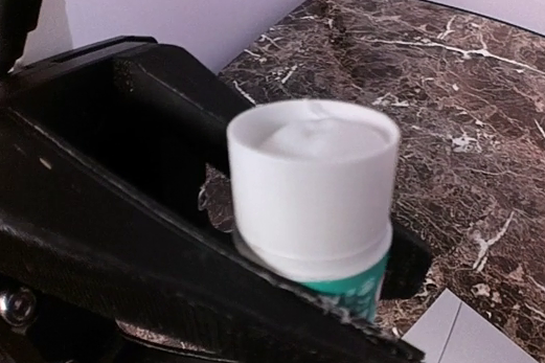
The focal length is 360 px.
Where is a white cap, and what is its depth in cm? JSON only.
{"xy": [312, 161], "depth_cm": 4.4}
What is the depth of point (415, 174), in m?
0.35
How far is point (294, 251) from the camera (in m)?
0.05
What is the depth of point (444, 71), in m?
0.42
